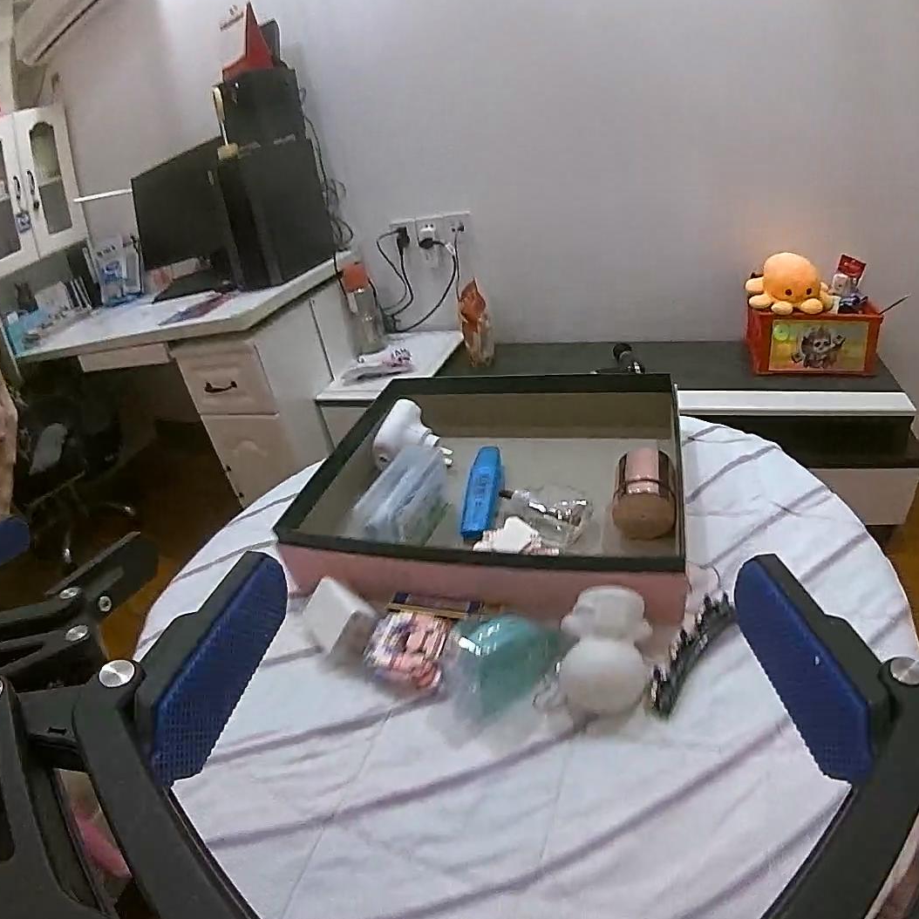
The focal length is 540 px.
Measuring horizontal pixel position from the image's left edge, is the white figurine near (602, 677) nearer to that edge than the bottle near (364, 315)? -> no
With scissors working up from the picture's bottom, which of the white figurine near (602, 677) or the bottle near (364, 315) do they reach first? -> the white figurine
If the camera image were flipped horizontally, on which side of the bottle near (364, 315) would the white figurine near (602, 677) appear, right or left? -> left
For the copper canister near (645, 484) to be kept by the crop, which half of the frame should be trimmed off, right or left? -> left
